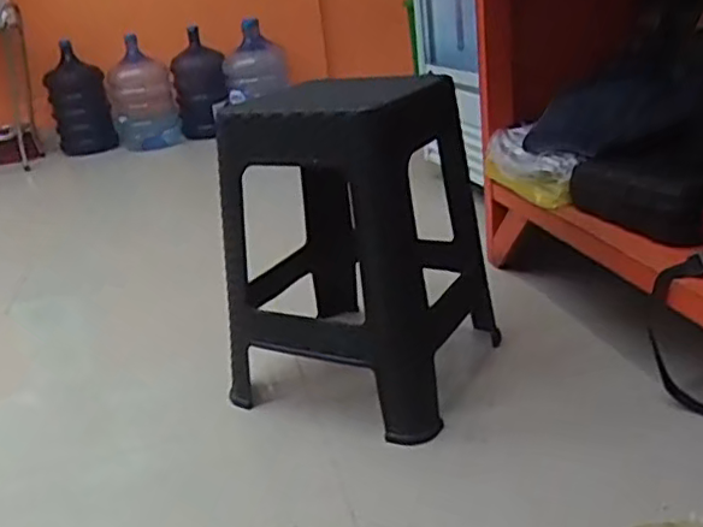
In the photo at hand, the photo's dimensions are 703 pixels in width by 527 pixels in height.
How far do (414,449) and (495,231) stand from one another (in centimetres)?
68.6

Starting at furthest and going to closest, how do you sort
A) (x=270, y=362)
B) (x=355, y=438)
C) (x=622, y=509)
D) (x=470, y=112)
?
(x=470, y=112) > (x=270, y=362) > (x=355, y=438) > (x=622, y=509)

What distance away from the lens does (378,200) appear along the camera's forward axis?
1056 millimetres

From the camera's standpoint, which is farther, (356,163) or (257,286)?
(257,286)

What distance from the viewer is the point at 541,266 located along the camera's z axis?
1.40 meters

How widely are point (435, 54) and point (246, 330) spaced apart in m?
1.66

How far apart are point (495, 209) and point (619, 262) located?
1.499ft

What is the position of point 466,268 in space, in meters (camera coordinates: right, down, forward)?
(0.205, 0.010, 1.258)

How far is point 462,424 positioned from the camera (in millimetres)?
1020

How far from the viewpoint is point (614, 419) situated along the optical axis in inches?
39.51

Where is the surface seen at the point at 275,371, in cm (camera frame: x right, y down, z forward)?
(-13.0, 18.3, 119.6)

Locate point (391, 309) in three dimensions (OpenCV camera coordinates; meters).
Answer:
(0.074, 0.085, 1.295)

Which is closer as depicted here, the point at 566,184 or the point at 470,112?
the point at 566,184

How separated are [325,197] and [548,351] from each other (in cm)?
45.9

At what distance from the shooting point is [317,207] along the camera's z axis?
109.9cm

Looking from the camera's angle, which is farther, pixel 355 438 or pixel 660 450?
pixel 355 438

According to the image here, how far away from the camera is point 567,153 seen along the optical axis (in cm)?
121.8

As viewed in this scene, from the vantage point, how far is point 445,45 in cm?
233.8

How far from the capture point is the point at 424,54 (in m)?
2.46

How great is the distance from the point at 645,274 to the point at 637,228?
0.417 feet

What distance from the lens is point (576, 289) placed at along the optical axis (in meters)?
1.36

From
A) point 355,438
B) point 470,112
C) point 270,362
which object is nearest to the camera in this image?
point 355,438

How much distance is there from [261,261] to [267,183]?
260 mm
